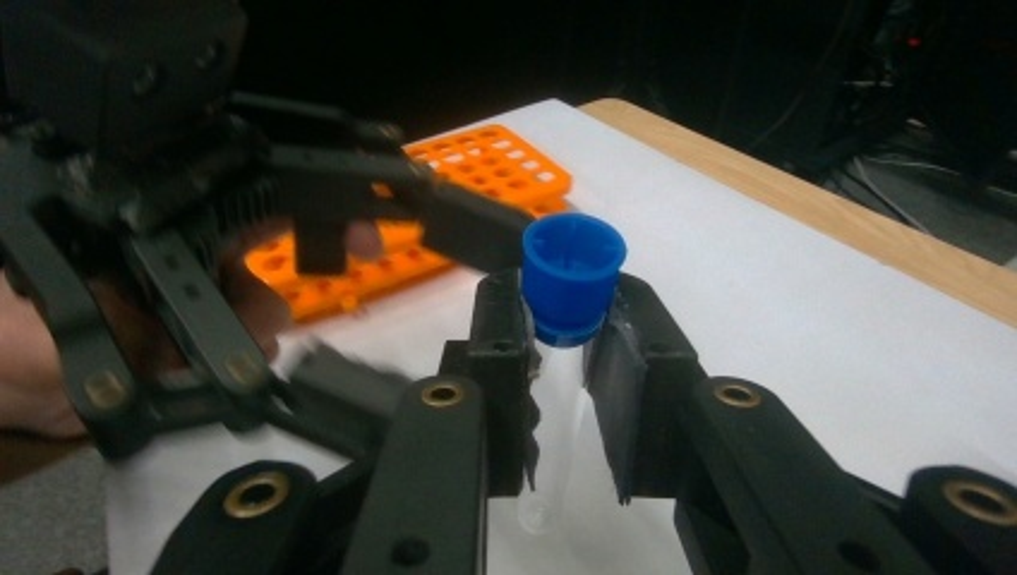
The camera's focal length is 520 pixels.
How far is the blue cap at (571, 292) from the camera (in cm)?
7.9
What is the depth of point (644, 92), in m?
1.614
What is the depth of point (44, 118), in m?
0.120
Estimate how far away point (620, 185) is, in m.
0.478
